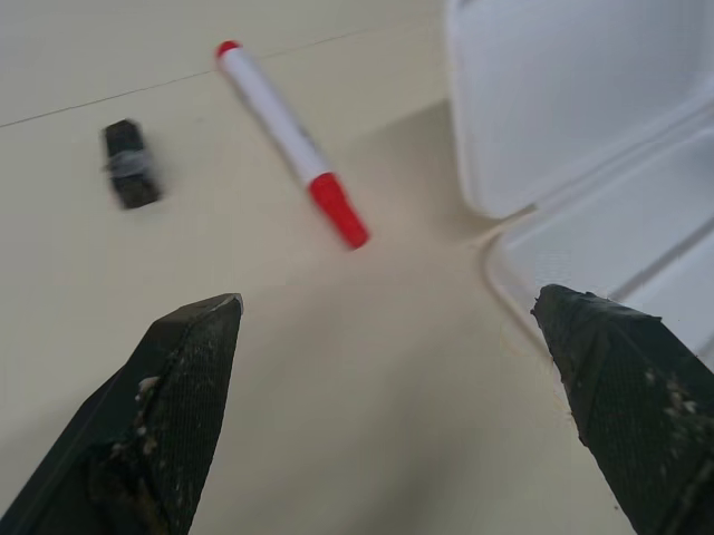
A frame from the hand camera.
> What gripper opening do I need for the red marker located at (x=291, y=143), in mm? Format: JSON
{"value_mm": 16}
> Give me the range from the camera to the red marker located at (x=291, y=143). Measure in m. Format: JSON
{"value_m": 0.205}
